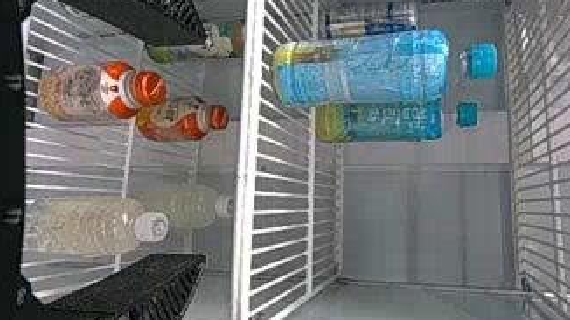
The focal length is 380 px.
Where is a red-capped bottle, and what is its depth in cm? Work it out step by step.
Position in the image: (86, 91)
Opposite edges: (39, 94), (164, 87)
Size in the image = sqrt((164 - 39)^2 + (94 - 87)^2) = 125 px
True size ≈ 14.2 cm
Distance from the camera = focal length * true size / size in the image = 380 * 14.2 / 125 = 43.2 cm
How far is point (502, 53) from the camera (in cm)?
62.1
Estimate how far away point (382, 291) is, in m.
0.54
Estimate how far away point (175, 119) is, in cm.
54.0
